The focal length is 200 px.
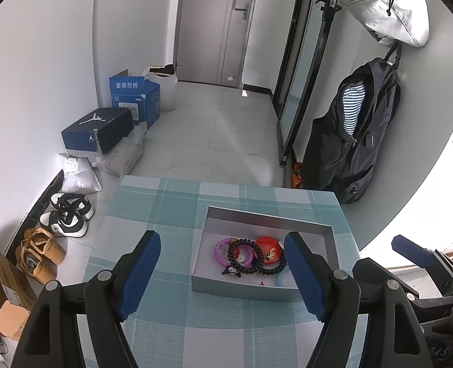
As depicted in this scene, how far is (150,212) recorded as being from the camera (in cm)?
30.3

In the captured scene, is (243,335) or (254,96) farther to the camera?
(254,96)

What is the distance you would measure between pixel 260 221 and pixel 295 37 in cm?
191.7

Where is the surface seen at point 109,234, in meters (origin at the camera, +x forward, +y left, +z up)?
(0.257, 0.173, -0.076)

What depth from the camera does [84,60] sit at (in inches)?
28.54

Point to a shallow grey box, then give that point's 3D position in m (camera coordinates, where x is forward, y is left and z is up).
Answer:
[241,289], at (0.196, -0.017, -0.114)

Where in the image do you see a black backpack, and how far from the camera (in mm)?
[352,138], 419 mm

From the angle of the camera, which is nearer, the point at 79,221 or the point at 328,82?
the point at 79,221

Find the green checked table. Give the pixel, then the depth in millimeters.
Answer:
[221,337], 189 millimeters

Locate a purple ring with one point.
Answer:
(220, 249)

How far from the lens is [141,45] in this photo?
129.6cm

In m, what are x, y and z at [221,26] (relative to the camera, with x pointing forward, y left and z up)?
(1.753, 0.041, 1.764)

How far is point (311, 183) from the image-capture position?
578mm

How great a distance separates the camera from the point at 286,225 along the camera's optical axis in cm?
26.4

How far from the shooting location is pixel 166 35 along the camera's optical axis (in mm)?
1732

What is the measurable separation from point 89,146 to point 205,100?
4.209 ft

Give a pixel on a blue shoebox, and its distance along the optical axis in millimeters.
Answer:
[97,130], 737 millimeters

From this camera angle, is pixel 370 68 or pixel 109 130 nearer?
pixel 370 68

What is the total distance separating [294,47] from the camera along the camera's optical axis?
1.459 metres

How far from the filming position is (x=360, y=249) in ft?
1.545

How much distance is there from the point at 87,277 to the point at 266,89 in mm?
2466
